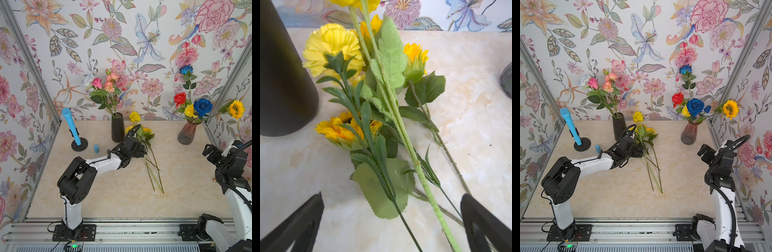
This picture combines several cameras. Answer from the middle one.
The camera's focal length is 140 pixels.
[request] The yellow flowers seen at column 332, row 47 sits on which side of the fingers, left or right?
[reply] left
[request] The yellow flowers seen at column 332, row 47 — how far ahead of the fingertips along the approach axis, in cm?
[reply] 10.7
